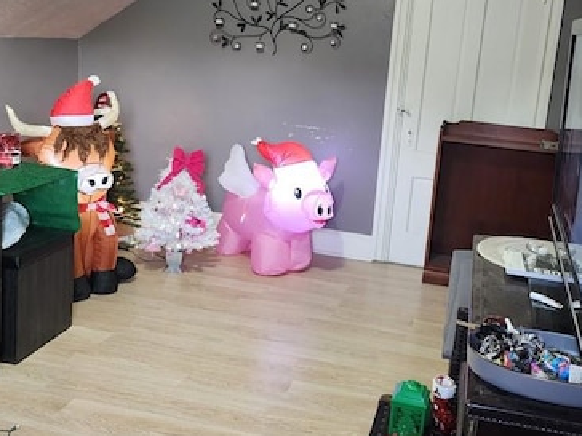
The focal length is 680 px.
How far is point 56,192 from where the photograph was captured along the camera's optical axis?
287 centimetres

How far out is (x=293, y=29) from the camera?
12.7 feet

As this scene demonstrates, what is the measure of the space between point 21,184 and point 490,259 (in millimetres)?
1698

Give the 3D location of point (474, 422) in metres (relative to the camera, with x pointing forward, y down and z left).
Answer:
(1.19, 0.36, -0.32)

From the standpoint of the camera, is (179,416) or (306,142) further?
(306,142)

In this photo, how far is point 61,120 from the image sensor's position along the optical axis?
3.16 metres

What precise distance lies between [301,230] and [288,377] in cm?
111

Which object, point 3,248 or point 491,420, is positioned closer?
point 491,420

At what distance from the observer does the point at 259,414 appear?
243 centimetres

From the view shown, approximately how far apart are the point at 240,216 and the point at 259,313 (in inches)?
31.3

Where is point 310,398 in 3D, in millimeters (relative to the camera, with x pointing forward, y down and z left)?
(2535, 659, -79)

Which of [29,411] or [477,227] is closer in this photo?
[29,411]

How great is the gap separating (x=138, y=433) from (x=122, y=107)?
249cm

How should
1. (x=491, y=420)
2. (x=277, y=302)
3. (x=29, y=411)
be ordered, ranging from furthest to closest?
(x=277, y=302), (x=29, y=411), (x=491, y=420)

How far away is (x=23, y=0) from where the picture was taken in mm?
3243

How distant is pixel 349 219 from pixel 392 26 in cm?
117

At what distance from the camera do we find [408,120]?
12.6 ft

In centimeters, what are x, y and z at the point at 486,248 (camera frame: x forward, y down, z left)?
(200, 9, -59)

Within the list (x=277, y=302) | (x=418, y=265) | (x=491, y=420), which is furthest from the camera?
(x=418, y=265)

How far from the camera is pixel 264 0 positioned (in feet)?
12.7

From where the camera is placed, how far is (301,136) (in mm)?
4048

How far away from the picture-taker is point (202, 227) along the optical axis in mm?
3577

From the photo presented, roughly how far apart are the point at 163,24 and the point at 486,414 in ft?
11.6
